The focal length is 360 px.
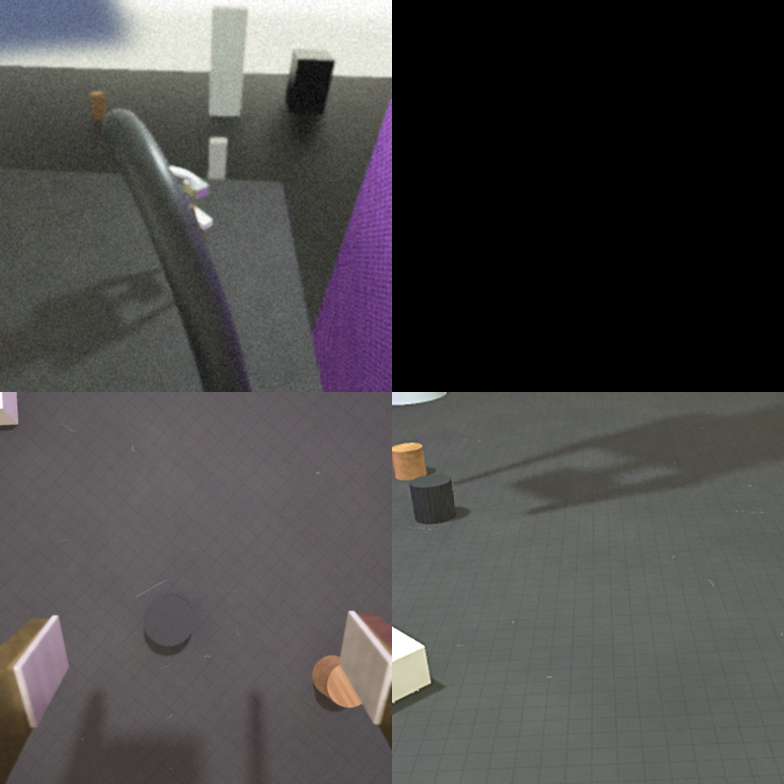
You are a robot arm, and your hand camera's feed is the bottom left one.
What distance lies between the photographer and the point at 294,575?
223 millimetres

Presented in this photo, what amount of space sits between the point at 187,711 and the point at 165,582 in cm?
8.0

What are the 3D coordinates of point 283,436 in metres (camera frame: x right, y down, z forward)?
(0.055, -0.095, 0.224)

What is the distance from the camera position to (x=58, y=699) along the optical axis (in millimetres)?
218

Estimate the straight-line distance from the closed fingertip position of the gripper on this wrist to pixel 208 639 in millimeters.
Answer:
129

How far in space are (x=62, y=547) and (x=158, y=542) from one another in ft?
0.192

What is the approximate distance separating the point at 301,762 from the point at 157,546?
0.528 feet

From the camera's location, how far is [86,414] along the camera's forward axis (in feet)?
0.723

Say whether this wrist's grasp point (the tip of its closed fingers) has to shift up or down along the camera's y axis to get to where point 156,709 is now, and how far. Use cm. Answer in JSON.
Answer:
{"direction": "down", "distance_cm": 6.1}

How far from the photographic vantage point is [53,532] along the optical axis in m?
0.219

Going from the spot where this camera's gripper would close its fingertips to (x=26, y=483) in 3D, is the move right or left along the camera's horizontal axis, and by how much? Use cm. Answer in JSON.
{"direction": "left", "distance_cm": 10.5}

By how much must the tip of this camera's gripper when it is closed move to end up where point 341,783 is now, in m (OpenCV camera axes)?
(0.088, 0.108, 0.129)

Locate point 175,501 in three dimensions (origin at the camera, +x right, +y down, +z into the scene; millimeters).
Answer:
(-13, -53, 221)

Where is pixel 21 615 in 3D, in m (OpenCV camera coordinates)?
(-0.106, 0.017, 0.218)

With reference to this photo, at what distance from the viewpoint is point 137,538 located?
22.0 centimetres

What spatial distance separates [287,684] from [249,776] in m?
0.061

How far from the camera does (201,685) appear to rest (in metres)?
0.221

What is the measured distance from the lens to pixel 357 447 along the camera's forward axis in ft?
0.739

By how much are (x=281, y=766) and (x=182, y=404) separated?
9.15 inches

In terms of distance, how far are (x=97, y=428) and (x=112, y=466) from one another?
0.025 meters

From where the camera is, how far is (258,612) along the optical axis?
222mm

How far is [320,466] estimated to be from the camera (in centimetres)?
22.5
